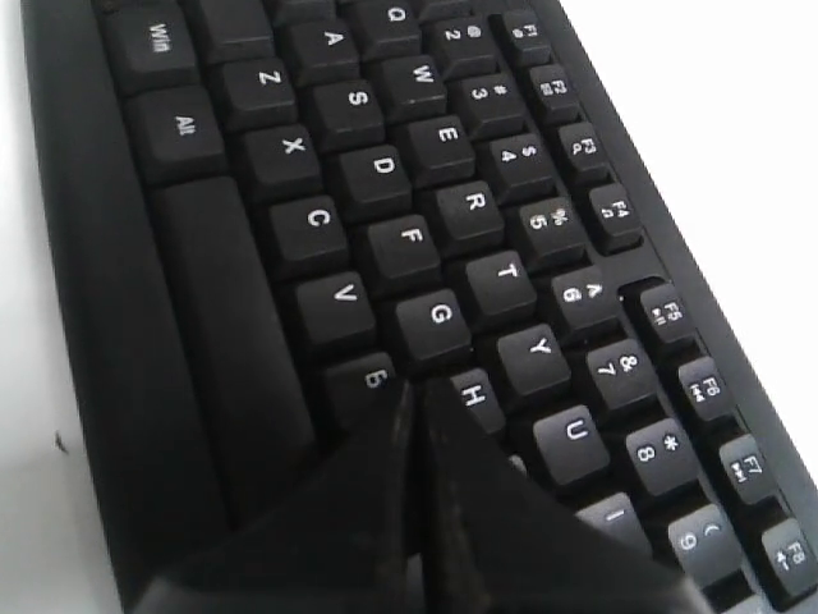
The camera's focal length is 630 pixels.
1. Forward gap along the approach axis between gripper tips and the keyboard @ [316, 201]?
3.8 cm.
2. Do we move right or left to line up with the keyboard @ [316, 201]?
Left.
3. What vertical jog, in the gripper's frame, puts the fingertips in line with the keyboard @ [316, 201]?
Up by 4.1 cm.
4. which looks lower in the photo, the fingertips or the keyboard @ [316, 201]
The fingertips.
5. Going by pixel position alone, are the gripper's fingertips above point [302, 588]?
Yes.
